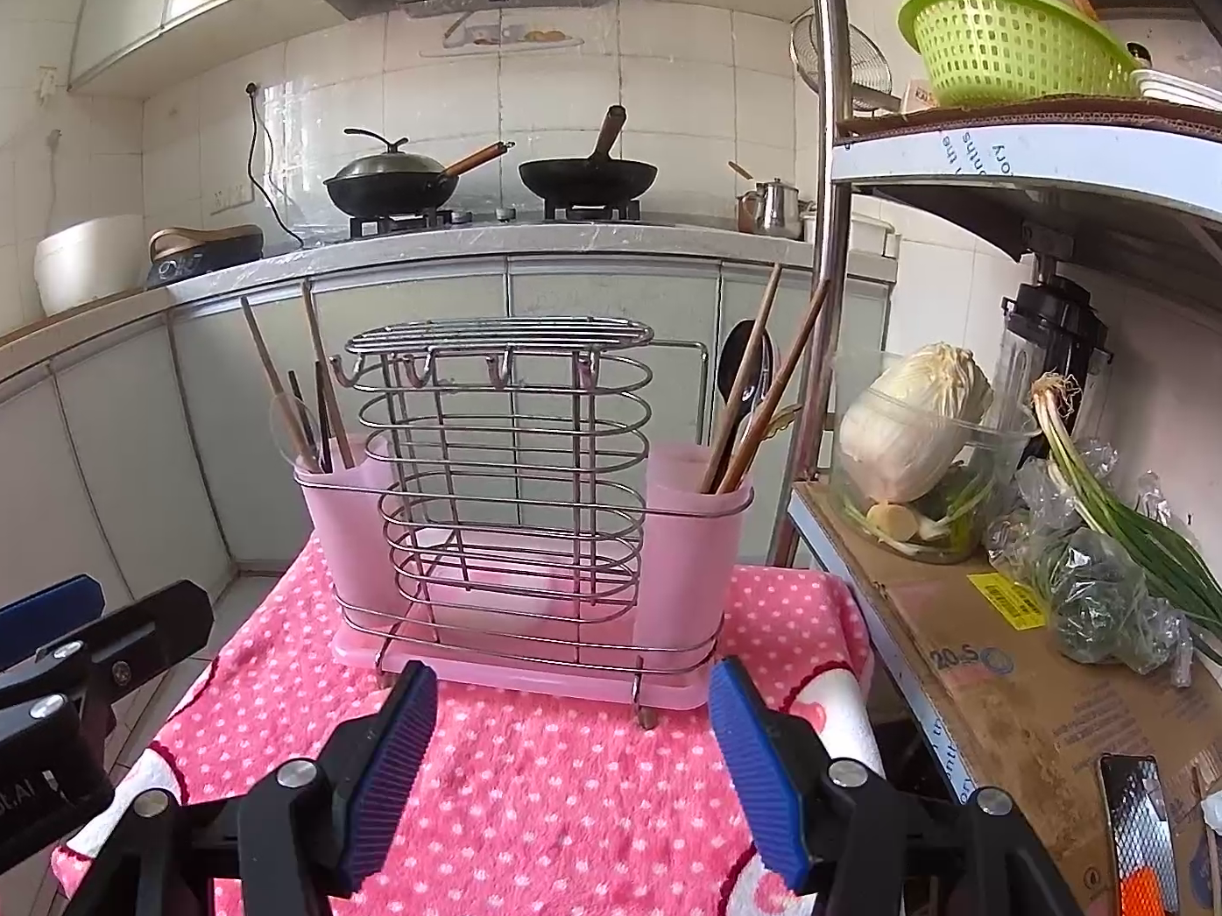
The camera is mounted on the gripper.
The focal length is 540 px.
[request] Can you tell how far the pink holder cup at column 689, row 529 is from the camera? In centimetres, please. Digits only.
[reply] 26.9
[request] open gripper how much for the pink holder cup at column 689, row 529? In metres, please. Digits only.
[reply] 0.052
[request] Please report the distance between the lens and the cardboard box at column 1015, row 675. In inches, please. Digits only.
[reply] 11.8
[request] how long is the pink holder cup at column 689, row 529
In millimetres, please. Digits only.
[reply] 136
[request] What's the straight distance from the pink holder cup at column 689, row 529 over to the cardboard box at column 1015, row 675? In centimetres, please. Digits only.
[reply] 30.6
